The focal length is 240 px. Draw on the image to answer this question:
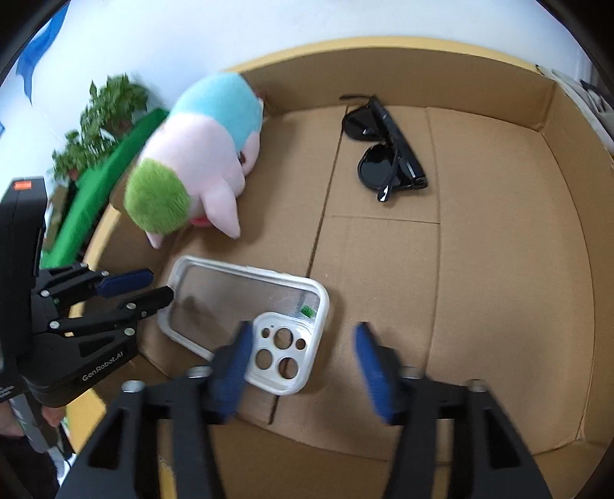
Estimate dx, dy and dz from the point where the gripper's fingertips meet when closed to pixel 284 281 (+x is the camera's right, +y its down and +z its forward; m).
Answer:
(-0.016, -0.024, 0.034)

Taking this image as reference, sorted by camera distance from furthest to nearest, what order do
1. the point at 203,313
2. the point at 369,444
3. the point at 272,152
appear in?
the point at 272,152 → the point at 203,313 → the point at 369,444

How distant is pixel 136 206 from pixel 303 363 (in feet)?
0.515

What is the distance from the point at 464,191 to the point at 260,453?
0.770ft

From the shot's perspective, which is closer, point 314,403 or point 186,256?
point 314,403

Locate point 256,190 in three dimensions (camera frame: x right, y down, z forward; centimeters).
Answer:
(-4.8, -7.2, 22.0)

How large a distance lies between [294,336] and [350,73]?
264mm

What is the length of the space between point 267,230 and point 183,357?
135 mm

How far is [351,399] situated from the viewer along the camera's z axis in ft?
0.417

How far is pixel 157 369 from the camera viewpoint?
18.0 centimetres

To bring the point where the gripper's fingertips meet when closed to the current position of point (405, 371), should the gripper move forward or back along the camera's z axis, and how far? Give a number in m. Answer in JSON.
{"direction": "back", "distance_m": 0.050}

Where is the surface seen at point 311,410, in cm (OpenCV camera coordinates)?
(0.4, 9.4, 13.1)

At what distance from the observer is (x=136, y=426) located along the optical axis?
0.143ft

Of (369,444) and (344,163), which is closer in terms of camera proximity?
(369,444)

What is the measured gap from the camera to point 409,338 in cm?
13.1

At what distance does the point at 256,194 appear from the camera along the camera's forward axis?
218mm

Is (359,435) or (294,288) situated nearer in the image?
(359,435)

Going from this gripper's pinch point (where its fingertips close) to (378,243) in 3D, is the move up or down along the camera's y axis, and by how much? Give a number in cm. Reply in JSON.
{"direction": "up", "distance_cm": 5.1}

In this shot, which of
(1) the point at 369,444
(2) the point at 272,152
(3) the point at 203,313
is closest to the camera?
(1) the point at 369,444

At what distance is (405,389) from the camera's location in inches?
2.81

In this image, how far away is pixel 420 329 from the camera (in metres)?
0.130

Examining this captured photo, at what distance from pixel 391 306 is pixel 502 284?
0.084 metres

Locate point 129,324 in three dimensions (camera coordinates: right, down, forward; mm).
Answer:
(-116, 40, 121)

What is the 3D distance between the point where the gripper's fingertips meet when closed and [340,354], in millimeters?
32

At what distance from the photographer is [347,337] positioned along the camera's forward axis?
14.4cm

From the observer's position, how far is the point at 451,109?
188 mm
